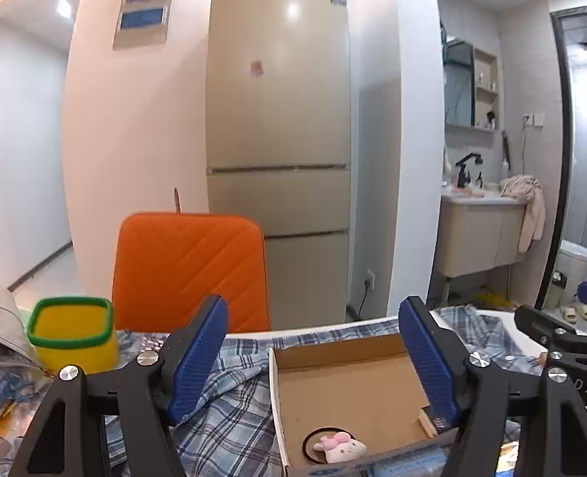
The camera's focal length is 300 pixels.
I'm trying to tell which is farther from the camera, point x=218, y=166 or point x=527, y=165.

point x=527, y=165

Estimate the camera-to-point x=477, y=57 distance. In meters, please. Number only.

1.460

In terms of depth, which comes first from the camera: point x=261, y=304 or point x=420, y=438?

point x=420, y=438

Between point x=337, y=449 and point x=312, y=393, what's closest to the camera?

point x=337, y=449

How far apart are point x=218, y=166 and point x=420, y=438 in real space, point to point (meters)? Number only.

0.941

